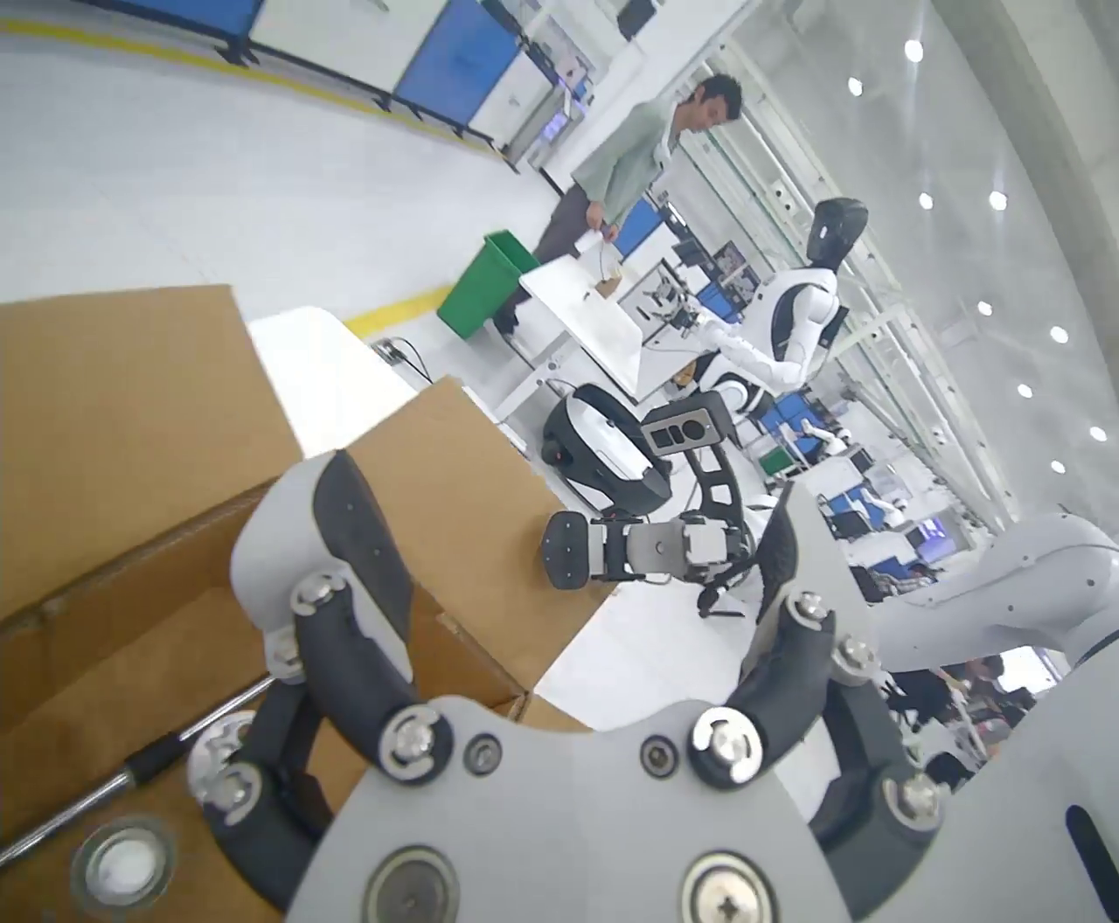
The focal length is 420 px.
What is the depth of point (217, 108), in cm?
171.4
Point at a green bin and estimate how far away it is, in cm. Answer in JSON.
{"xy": [503, 258], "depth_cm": 178.4}
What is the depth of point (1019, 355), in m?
4.316
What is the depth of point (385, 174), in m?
2.578
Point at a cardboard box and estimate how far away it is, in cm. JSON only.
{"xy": [145, 427], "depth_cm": 19.8}
